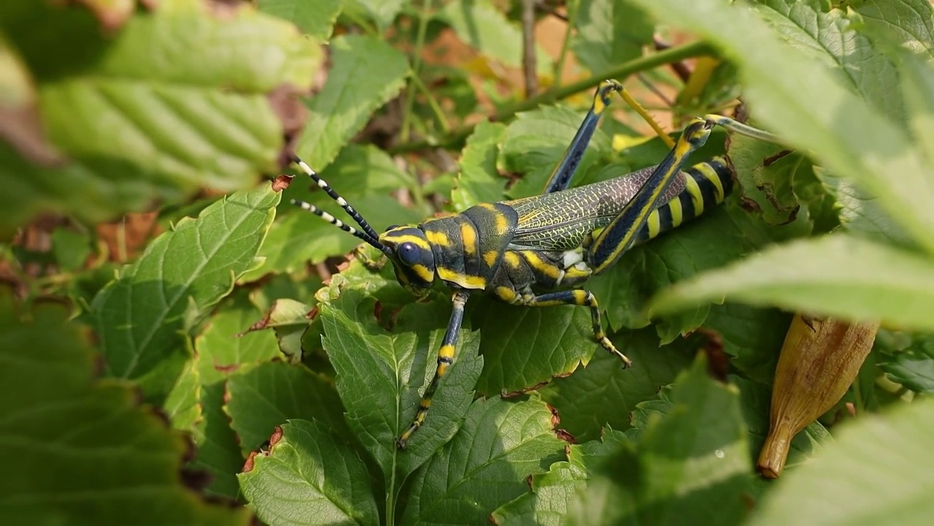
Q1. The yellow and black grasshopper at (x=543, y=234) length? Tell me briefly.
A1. At full length, the yellow and black grasshopper at (x=543, y=234) measures close to 2.1 inches.

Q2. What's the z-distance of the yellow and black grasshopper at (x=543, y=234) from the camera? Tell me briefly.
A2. The yellow and black grasshopper at (x=543, y=234) appears at a camera distance of 4.1 inches.

